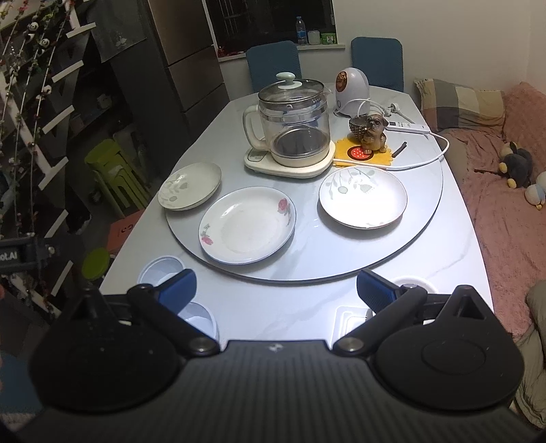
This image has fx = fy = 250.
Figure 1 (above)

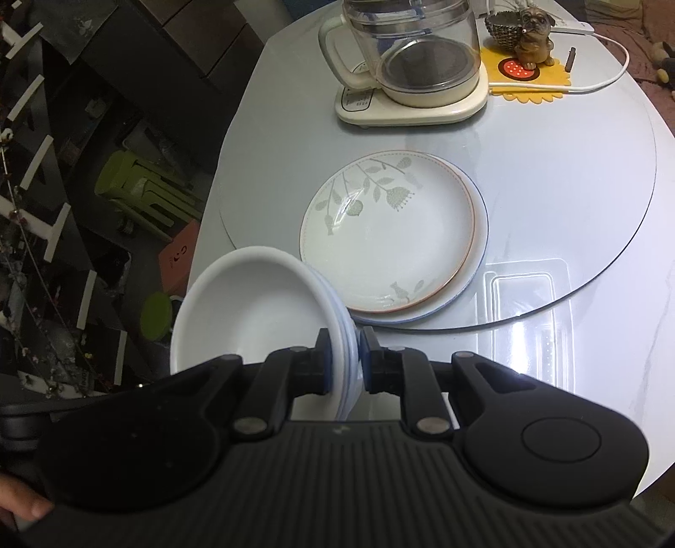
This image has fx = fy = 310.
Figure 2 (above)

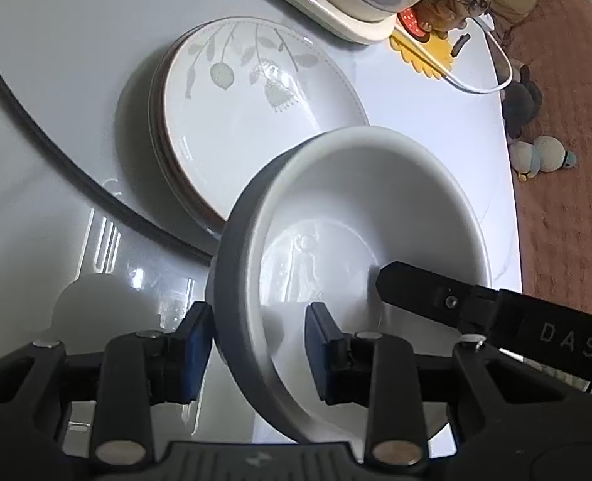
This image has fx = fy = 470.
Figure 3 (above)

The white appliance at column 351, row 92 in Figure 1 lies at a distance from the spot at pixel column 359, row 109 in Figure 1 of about 0.06 metres.
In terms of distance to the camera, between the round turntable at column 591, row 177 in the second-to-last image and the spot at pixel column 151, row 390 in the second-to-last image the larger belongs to the round turntable at column 591, row 177 in the second-to-last image.
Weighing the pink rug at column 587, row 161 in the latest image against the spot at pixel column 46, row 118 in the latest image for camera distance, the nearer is the spot at pixel column 46, row 118 in the latest image.
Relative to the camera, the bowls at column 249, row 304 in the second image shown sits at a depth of 0.18 metres.
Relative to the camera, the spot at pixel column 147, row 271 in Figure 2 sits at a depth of 1.72 metres.
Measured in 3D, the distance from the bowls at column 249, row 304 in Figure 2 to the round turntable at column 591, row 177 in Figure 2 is 0.40 metres.
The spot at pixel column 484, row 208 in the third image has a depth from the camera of 0.60 metres.
